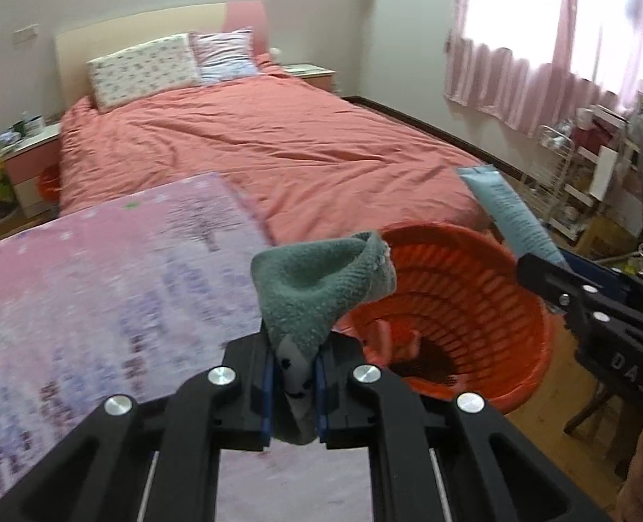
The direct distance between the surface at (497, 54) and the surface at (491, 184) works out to 2.42m.
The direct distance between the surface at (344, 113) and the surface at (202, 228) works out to 1.29m.
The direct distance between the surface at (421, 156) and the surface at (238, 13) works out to 1.76m.
